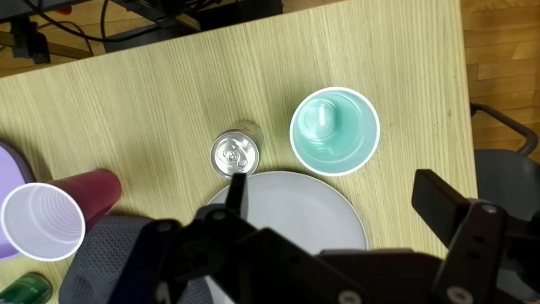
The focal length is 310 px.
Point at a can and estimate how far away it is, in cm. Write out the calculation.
Location: (235, 152)
Endpoints: (211, 149), (259, 149)
Size in pixels = 259 - 211 = 48 px
Actual size: about 5.3 cm
Depth = focal length * actual size / size in pixels = 310 * 5.3 / 48 = 34.2 cm
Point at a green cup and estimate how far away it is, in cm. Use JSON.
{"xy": [334, 134], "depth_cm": 43.0}
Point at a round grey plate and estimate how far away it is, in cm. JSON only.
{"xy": [297, 206], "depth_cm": 45.7}
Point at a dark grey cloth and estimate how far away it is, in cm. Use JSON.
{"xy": [94, 271], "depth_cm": 43.2}
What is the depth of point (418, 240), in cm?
47.2
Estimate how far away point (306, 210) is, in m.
0.46
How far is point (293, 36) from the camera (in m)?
0.42
